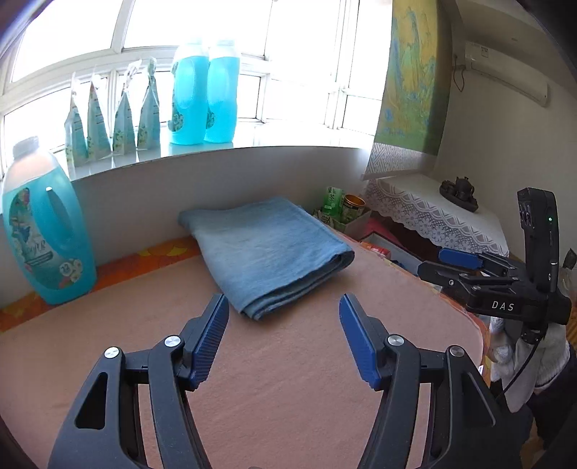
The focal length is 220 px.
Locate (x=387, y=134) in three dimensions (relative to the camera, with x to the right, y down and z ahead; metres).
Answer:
(0.409, -0.424, 0.744)

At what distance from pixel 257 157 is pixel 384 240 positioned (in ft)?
1.624

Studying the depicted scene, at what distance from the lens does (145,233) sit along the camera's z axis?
382mm

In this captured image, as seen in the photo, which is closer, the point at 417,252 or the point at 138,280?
the point at 138,280

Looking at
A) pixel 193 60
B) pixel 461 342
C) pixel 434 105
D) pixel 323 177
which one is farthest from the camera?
pixel 434 105

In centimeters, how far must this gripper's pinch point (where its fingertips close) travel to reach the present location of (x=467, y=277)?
15.2

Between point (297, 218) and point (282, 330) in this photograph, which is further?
point (297, 218)

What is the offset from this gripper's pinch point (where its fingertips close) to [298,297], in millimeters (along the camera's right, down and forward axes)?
(22, 51, 202)

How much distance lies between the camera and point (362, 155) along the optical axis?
0.758m

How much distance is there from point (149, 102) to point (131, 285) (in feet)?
1.274

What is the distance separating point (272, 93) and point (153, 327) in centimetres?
143.0

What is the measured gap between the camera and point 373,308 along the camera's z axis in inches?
13.61

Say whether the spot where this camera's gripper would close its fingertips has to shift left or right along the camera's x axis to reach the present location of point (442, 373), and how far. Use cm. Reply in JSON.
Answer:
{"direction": "right", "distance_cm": 6.0}

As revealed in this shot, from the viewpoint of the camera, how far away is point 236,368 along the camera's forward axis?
23.0 centimetres

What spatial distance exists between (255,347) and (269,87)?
1.393 meters

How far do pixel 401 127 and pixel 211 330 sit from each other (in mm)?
1060

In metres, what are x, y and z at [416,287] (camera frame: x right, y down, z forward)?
(0.278, 0.098, 0.402)

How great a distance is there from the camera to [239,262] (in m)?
0.342

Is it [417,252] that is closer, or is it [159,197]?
[159,197]

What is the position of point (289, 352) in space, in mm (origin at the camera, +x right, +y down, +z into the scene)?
(6, 144, 261)

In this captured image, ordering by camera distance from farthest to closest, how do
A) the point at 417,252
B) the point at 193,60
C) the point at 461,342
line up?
the point at 417,252, the point at 193,60, the point at 461,342

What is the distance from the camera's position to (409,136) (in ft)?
2.945

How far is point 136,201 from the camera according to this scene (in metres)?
0.340

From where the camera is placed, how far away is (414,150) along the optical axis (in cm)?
102.0

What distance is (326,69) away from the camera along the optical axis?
128.5 centimetres

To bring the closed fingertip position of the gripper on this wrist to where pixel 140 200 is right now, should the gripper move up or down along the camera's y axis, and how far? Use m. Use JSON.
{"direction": "up", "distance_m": 0.111}

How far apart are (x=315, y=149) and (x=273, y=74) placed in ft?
3.046
